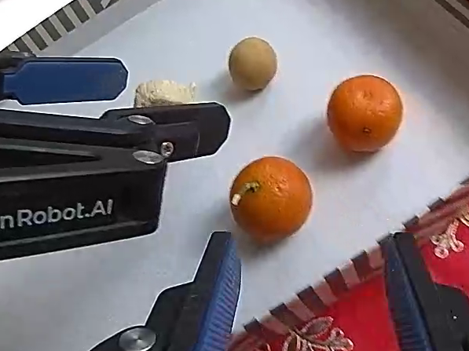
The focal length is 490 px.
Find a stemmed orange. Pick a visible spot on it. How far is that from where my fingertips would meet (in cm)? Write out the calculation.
Where the fingertips would meet: at (307, 258), depth ~ 12.9 cm
Stemmed orange: at (271, 198), depth ~ 17.6 cm
Ahead = object depth - fingertip depth = 17.6 - 12.9 = 4.7 cm
Right of the fingertips ~ -1.3 cm
Down from the fingertips ~ -1.0 cm
Total distance = sqrt(ahead**2 + right**2 + down**2) = sqrt(4.7**2 + (-1.3)**2 + (-1.0)**2) = 5.0 cm
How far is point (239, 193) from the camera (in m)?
0.177
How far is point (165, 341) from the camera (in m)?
0.077
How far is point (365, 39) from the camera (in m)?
0.245
